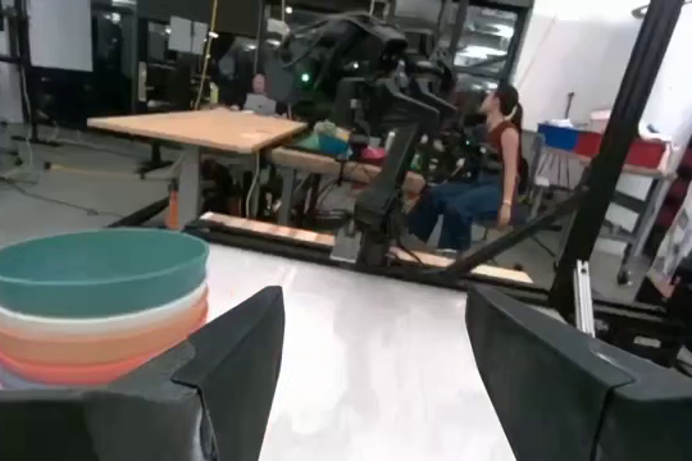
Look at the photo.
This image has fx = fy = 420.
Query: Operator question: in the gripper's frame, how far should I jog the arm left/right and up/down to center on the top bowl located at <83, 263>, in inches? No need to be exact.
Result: You'd move 9 inches left and 4 inches down.
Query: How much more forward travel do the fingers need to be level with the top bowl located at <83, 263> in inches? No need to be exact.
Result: It's 9 inches.
